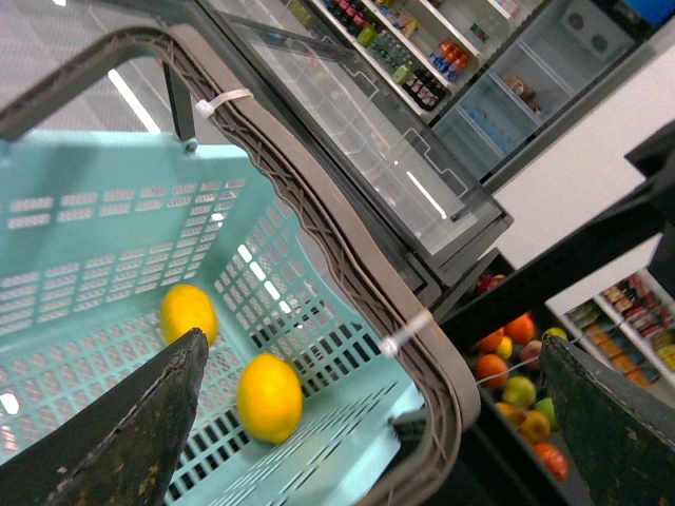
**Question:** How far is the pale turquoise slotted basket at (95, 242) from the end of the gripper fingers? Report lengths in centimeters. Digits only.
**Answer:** 31.6

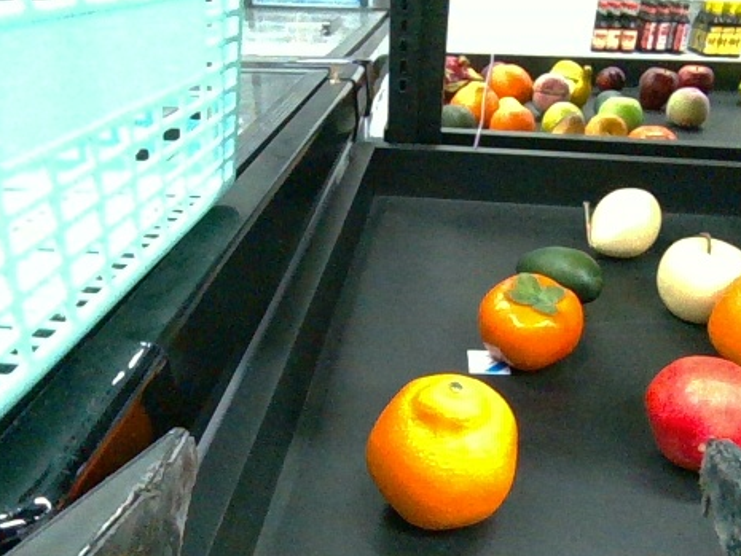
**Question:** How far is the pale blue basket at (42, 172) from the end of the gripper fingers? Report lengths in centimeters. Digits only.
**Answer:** 20.7

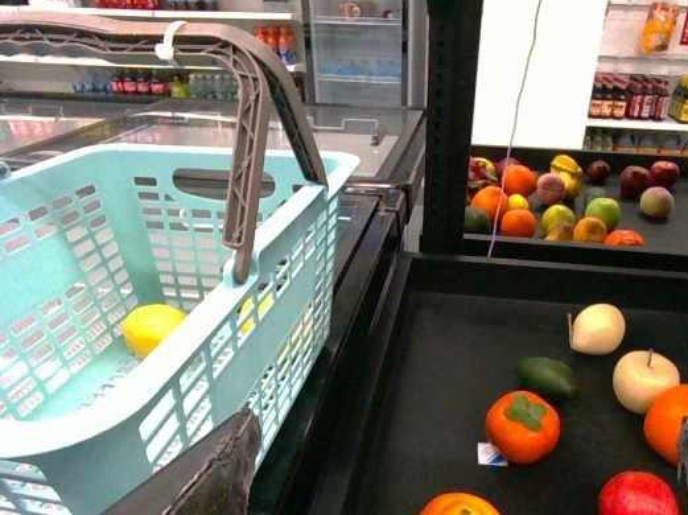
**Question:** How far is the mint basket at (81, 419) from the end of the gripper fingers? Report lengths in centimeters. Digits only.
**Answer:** 15.6

